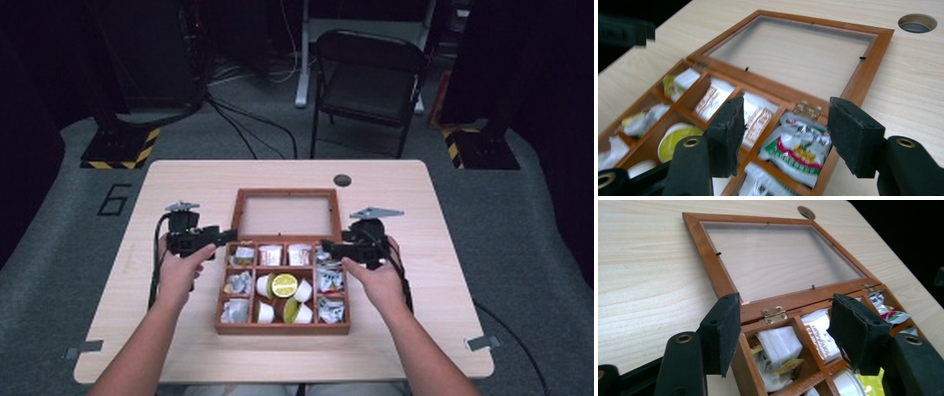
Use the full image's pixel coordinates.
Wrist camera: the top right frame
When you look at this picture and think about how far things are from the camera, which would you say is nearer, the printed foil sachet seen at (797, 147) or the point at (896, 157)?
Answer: the point at (896, 157)
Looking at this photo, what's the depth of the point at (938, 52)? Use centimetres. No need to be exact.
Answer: about 24 centimetres
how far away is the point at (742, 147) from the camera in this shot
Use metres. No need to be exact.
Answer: about 0.17 metres
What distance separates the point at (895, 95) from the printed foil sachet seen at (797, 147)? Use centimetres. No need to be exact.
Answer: about 15 centimetres
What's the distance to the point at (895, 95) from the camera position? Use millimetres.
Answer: about 219 millimetres
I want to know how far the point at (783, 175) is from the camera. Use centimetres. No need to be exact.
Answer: about 15 centimetres
